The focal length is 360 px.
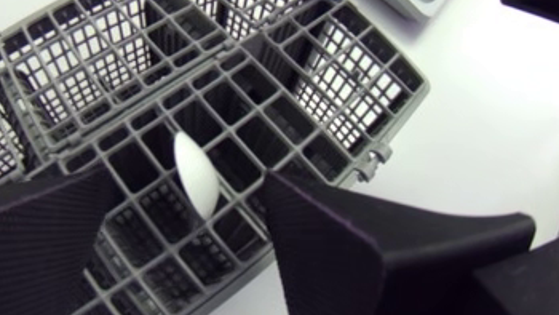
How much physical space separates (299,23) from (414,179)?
177mm

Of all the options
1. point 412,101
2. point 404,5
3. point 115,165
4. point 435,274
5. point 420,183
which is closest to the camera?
point 435,274

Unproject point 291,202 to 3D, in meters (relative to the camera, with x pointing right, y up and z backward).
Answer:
(0.003, -0.011, -0.087)

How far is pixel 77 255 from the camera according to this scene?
3.34 inches

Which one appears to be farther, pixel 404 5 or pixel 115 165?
pixel 404 5

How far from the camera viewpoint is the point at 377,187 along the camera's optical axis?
27.5 cm

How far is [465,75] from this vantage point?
347mm

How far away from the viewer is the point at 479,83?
0.349 metres

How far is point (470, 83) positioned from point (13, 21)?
0.464 m

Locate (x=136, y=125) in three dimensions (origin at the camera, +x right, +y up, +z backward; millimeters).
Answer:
(-55, 11, -131)

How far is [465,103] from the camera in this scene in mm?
333

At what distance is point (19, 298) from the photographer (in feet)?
0.183

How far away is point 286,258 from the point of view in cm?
9.2

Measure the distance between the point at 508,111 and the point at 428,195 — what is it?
16.5cm

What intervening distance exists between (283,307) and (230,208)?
134 millimetres

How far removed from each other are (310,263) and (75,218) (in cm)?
5.9

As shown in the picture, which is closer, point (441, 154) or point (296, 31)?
point (296, 31)

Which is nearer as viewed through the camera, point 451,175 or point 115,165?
point 115,165

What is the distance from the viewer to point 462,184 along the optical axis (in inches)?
11.62

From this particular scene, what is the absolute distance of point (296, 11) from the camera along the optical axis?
0.165 meters

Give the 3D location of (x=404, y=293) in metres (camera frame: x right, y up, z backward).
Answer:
(0.018, -0.020, -0.047)

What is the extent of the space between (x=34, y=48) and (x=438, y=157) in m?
0.306

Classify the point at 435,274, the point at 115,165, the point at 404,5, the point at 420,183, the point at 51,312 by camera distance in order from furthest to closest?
the point at 404,5, the point at 420,183, the point at 115,165, the point at 51,312, the point at 435,274
